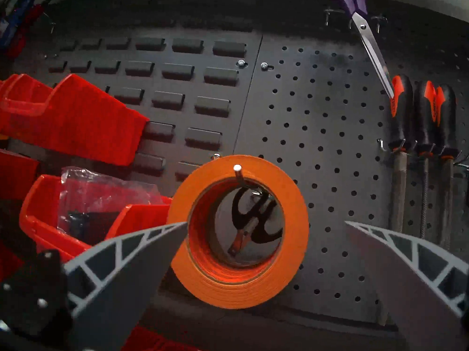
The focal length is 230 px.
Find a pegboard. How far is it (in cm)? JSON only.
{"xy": [313, 114], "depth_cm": 31.5}
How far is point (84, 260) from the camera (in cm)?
6.1
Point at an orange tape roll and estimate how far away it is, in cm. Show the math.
Position in the image: (223, 286)
Edges: (230, 155), (246, 307)
Apparent size = √((246 − 230)² + (307 − 155)²) = 153 px
True size ≈ 11.5 cm
Distance from the camera = focal length × true size ÷ apparent size = 230 × 11.5 ÷ 153 = 17.3 cm
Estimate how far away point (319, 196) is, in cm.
29.0
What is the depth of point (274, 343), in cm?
25.9
